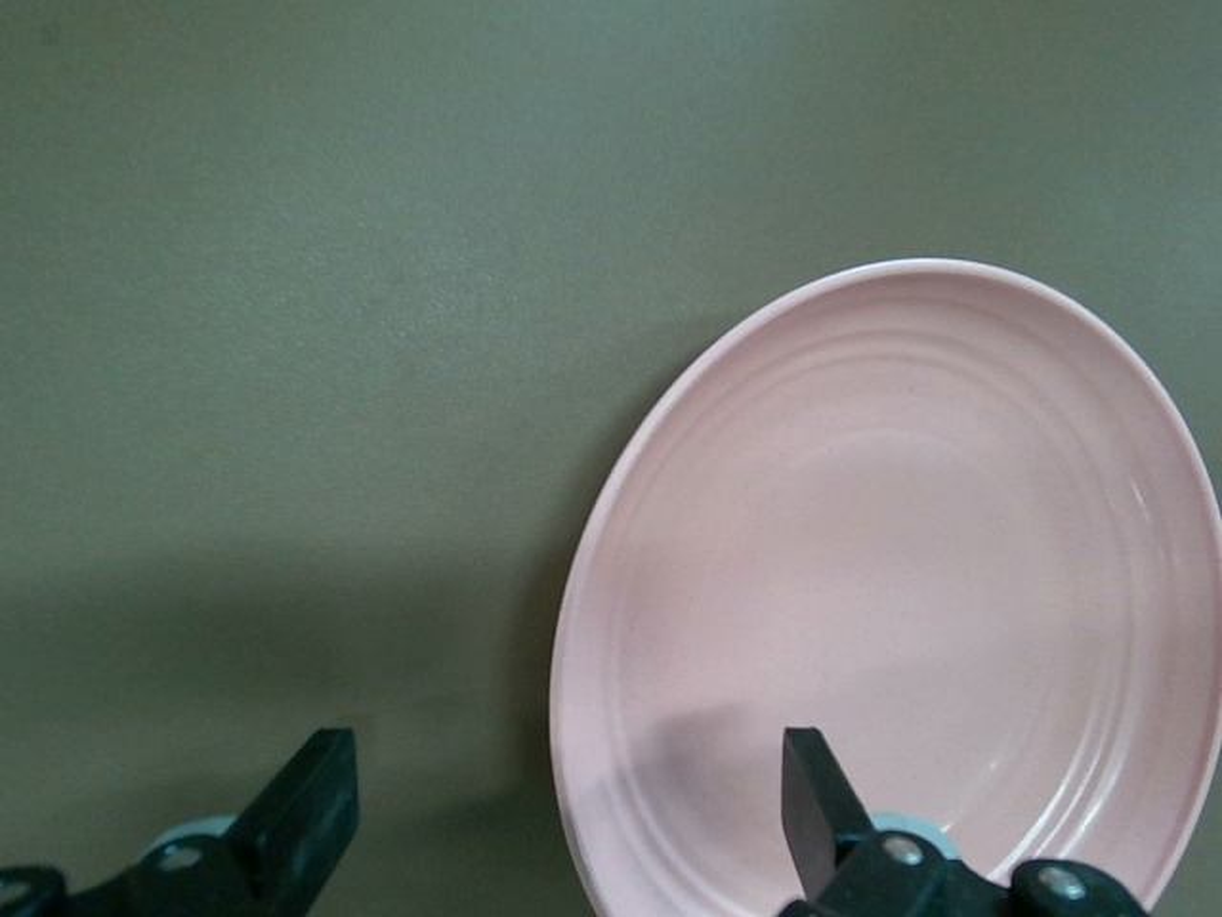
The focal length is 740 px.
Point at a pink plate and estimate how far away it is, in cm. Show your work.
Position in the image: (898, 593)
Opposite edges: (884, 264), (884, 810)
Size in pixels = 810 - 264 = 546 px
Actual size: about 14.3 cm
Distance from the camera = focal length * actual size / size in pixels = 740 * 14.3 / 546 = 19.4 cm
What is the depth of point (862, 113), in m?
0.196
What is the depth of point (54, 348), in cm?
14.2
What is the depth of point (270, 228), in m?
0.153
